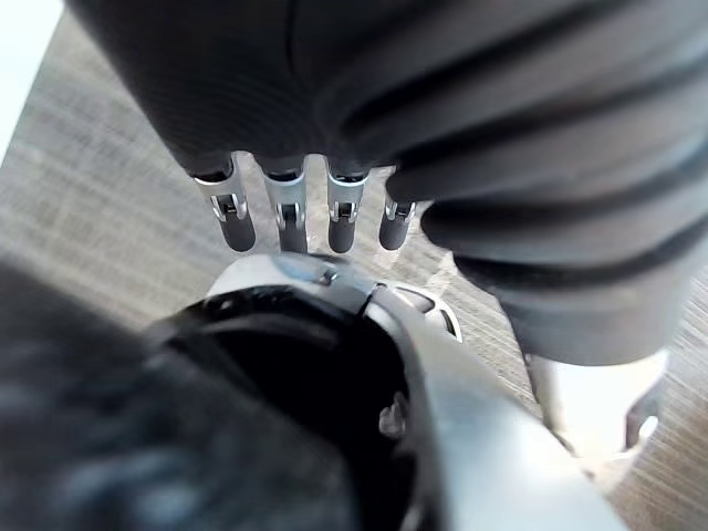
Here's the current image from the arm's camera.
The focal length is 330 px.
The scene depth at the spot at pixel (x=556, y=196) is 72 mm.
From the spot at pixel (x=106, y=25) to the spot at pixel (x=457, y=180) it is 78 mm.
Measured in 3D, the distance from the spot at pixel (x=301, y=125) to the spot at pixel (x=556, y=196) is 55 mm.
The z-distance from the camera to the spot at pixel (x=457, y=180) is 55 mm.
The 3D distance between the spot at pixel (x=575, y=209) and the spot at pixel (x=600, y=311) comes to 26 mm.
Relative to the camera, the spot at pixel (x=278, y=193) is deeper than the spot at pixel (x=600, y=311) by 72 mm.
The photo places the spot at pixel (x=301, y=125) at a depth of 62 mm.
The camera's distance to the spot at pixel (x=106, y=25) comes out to 68 mm.
